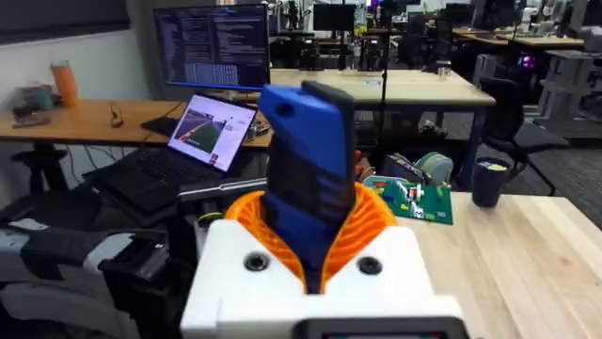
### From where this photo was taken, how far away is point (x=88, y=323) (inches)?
16.6 in

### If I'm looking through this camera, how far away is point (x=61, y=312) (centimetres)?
42.2 cm

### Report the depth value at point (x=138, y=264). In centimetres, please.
34.5 cm

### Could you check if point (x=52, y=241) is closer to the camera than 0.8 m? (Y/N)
Y

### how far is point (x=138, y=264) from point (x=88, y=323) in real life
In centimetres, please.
15.7 cm

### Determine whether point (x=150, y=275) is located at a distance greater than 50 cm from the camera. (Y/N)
N

